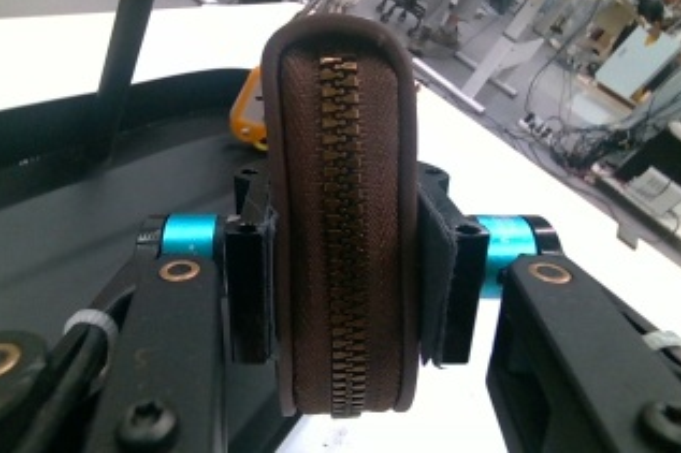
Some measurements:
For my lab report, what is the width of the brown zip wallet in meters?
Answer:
0.027 meters
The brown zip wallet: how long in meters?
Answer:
0.080 meters
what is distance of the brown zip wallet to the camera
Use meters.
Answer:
0.092 meters
